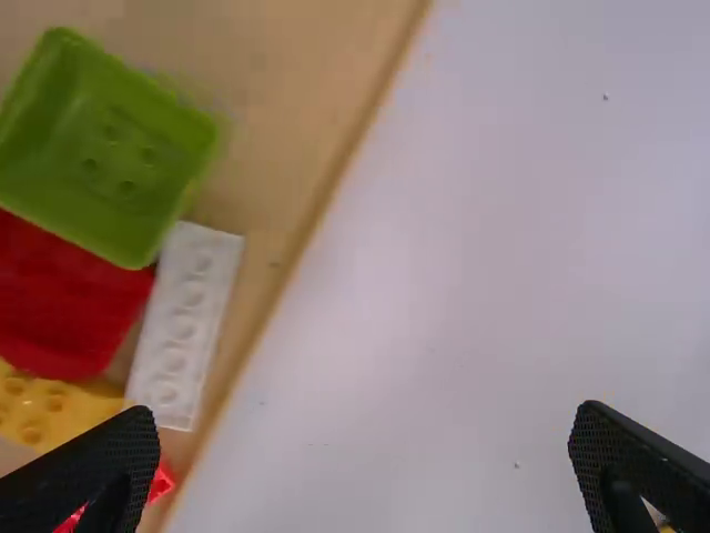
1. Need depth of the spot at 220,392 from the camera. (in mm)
219 millimeters
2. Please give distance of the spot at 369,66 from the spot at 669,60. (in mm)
189 millimeters
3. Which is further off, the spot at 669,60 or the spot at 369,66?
The spot at 669,60
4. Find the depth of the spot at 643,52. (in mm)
253 millimeters
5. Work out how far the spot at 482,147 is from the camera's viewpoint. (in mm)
237 millimeters
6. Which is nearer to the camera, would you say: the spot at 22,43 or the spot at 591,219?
The spot at 22,43
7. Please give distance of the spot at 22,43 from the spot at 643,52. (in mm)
318 millimeters
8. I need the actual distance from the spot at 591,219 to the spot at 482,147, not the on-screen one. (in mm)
86 millimeters
